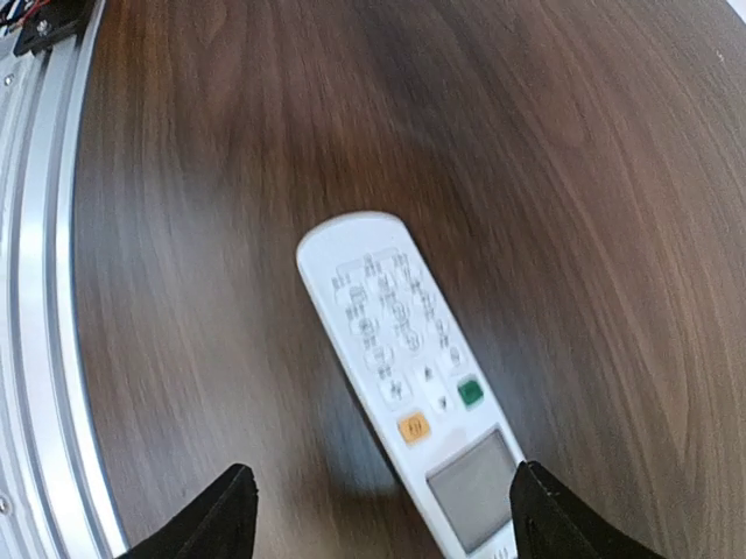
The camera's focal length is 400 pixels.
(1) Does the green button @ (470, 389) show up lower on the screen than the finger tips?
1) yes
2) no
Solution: 2
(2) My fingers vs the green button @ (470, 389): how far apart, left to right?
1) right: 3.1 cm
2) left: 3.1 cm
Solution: 1
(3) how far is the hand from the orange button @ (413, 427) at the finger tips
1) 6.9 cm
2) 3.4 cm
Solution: 2
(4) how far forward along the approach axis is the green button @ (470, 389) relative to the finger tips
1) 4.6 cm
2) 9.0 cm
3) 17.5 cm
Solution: 1
